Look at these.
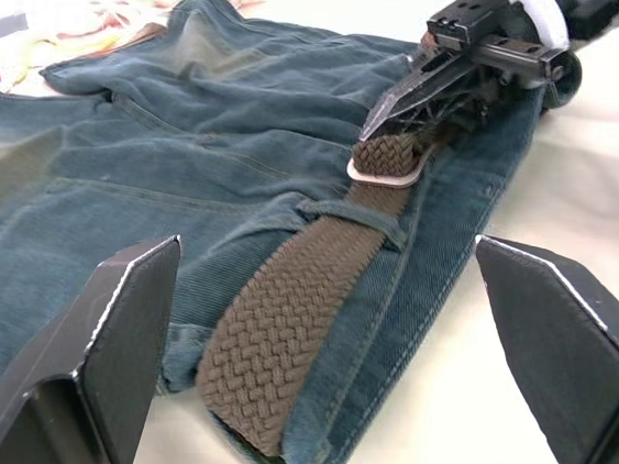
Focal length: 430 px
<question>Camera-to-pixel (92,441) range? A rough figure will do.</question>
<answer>~6 cm</answer>
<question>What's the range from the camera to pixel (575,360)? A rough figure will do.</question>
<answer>~7 cm</answer>
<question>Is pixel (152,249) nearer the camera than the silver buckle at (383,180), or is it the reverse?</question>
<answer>Pixel (152,249)</answer>
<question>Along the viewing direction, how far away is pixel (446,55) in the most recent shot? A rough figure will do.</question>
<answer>~25 cm</answer>
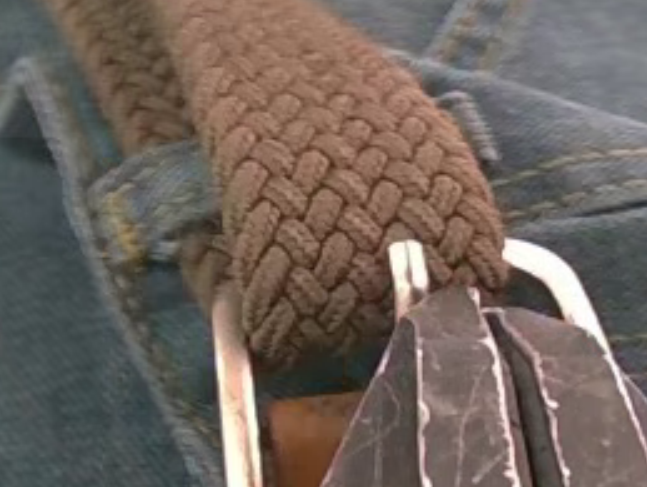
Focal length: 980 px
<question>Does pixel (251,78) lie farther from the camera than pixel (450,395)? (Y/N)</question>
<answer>Y</answer>
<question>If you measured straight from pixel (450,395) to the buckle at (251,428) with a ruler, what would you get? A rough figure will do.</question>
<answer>~4 cm</answer>
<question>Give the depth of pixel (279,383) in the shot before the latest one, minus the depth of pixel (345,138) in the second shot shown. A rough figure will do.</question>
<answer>3 cm</answer>
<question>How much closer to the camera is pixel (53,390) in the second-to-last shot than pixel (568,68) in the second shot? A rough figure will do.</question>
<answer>12 cm</answer>
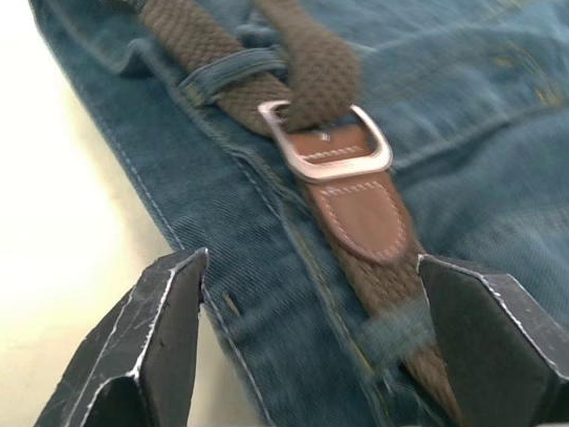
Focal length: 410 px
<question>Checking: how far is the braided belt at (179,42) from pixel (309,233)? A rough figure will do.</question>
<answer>~9 cm</answer>
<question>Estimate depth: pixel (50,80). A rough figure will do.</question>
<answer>~18 cm</answer>
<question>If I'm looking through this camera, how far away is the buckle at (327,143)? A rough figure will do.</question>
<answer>~15 cm</answer>
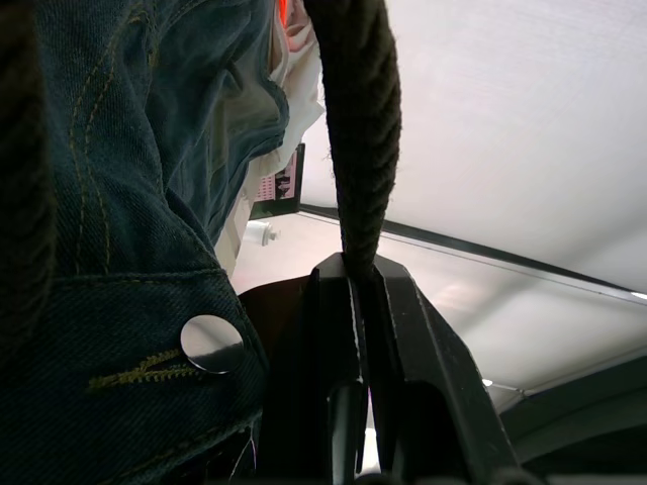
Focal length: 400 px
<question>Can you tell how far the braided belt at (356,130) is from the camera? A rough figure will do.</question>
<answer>~6 cm</answer>
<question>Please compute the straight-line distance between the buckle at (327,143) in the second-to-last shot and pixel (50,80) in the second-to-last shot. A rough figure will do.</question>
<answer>~12 cm</answer>
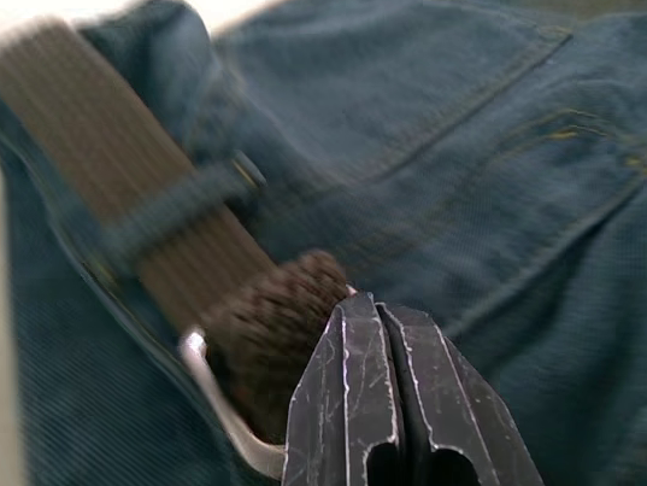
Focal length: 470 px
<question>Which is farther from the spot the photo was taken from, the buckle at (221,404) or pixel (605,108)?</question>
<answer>Pixel (605,108)</answer>
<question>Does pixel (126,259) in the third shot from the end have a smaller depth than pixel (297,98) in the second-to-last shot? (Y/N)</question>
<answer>Y</answer>
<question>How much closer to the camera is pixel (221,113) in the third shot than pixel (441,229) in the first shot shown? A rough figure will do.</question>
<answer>5 cm</answer>
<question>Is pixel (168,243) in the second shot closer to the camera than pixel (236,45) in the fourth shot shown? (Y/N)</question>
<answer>Y</answer>
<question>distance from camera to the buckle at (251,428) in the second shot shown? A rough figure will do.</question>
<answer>~10 cm</answer>
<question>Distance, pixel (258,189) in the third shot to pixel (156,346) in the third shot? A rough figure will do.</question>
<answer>~8 cm</answer>
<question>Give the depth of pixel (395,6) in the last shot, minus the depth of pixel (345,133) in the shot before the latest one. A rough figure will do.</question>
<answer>15 cm</answer>
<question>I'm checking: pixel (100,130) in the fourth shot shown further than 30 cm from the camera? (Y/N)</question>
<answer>N</answer>
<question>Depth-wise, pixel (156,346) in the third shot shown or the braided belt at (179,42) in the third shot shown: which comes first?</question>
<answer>Pixel (156,346) in the third shot shown</answer>
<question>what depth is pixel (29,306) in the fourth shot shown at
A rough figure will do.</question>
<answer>~7 cm</answer>
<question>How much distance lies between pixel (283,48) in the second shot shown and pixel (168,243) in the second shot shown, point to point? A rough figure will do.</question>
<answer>~3 cm</answer>
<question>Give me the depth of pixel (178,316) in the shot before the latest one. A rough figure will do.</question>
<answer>~10 cm</answer>
